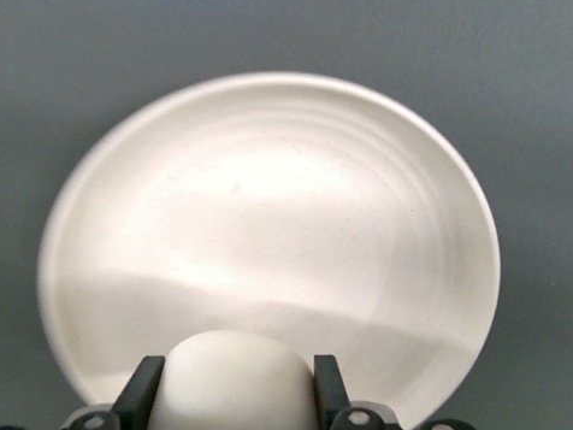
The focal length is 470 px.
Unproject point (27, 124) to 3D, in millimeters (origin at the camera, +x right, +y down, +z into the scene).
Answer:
(-108, -38, 190)

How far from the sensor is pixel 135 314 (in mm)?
207

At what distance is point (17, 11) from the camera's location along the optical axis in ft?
0.575

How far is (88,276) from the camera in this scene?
197 millimetres

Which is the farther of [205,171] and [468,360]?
[468,360]

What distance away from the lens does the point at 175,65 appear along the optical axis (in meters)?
0.187

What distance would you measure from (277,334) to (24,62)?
0.159 m

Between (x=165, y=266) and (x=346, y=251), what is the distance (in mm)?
81

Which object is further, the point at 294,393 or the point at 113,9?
the point at 113,9

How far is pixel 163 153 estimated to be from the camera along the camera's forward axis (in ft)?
0.607

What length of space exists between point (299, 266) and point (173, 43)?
0.108 meters

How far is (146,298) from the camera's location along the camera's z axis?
0.206 meters

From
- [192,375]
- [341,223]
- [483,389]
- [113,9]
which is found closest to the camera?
[192,375]

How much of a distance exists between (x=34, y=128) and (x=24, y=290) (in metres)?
0.078

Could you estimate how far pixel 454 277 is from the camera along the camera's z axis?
21.7 cm

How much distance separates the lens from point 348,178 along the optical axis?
0.202 m

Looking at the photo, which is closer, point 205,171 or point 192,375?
point 192,375

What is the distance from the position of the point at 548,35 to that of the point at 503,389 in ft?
0.593

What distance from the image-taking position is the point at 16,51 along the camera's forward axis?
0.180 metres

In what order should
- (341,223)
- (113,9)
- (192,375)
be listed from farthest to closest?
(341,223) > (113,9) > (192,375)

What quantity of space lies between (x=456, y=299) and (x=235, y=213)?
11.1 cm

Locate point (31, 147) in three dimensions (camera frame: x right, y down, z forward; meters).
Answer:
(-0.108, -0.028, 0.193)

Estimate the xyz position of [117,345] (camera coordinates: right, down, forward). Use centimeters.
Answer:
(-7.7, 5.9, 20.8)
